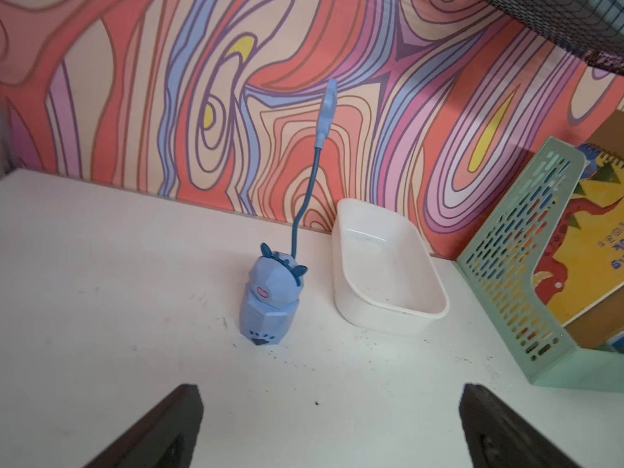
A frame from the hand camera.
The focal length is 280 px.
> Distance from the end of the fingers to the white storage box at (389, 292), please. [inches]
15.1 inches
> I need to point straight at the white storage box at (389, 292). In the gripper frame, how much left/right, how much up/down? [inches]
right 4.0 inches, then down 7.4 inches
